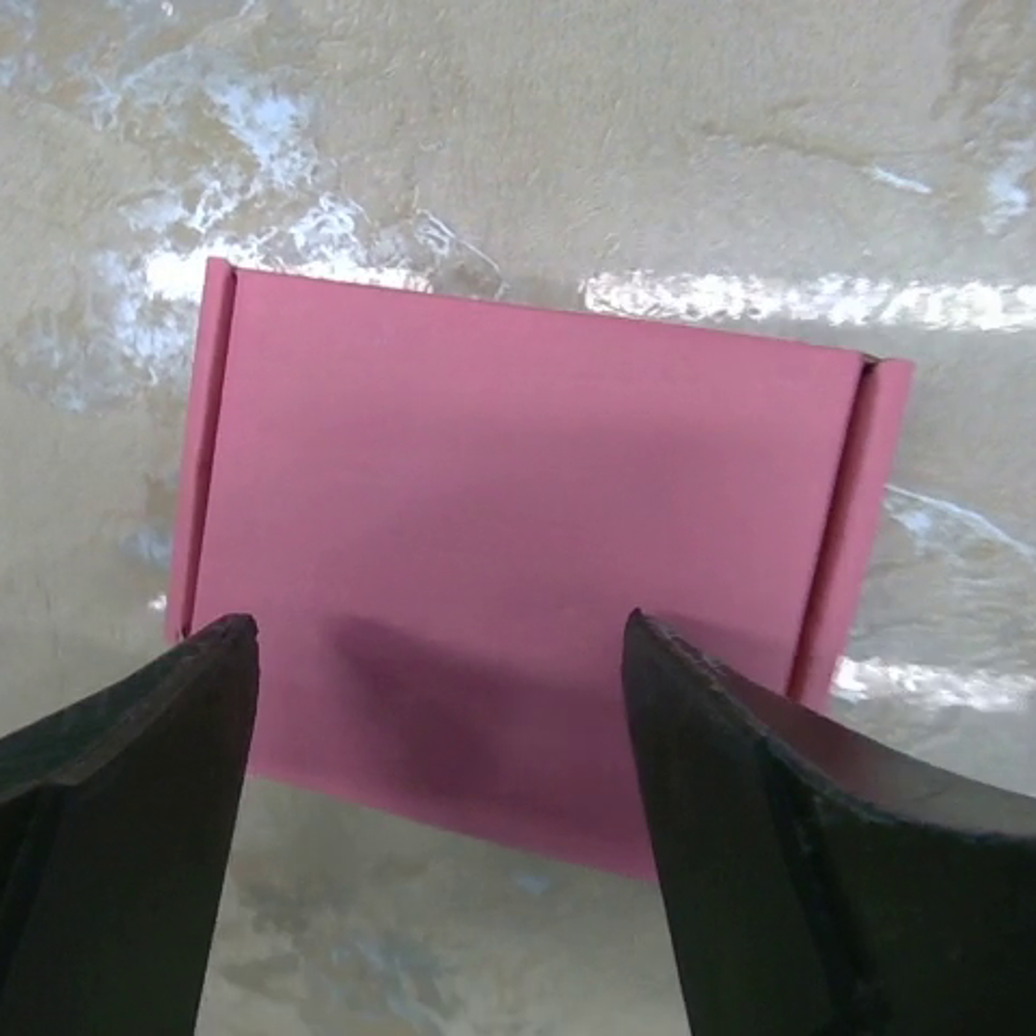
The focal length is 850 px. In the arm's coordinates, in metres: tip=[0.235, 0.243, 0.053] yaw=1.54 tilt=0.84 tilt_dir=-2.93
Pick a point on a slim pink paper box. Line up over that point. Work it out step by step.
Slim pink paper box: at (441, 491)
Spot straight below the gripper: (457, 620)
Gap right in the image ~ -0.003 m
Gap up in the image ~ 0.025 m
Image right, in the arm's axes = (cos(yaw), sin(yaw)) = (cos(1.54), sin(1.54)) = (0.031, 1.000)
Image up, in the arm's axes = (-sin(yaw), cos(yaw)) = (-1.000, 0.031)
Move = gap right * image right + gap up * image up = -0.003 * (0.031, 1.000) + 0.025 * (-1.000, 0.031) = (-0.025, -0.002) m
New position = tip + move = (0.235, 0.243) + (-0.025, -0.002) = (0.210, 0.241) m
Distance to move = sqrt((-0.025)**2 + (-0.002)**2) = 0.025 m
Lined up already (within 0.02 m)? 0.025 >= 0.02, so no
